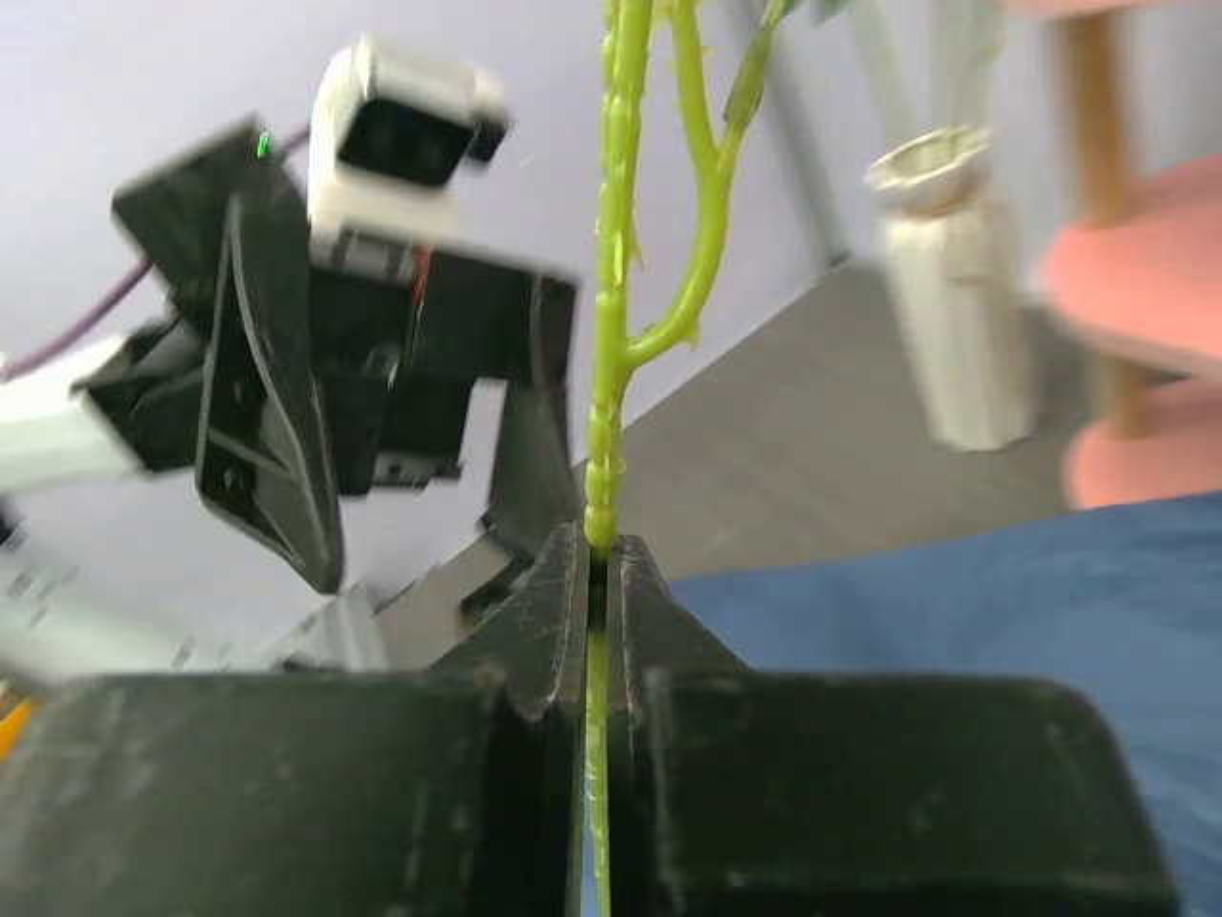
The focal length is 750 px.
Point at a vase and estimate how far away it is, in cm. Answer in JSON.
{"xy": [948, 228], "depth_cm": 48.6}
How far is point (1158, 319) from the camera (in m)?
0.354
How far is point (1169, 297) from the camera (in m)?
0.362
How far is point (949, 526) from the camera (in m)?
0.560
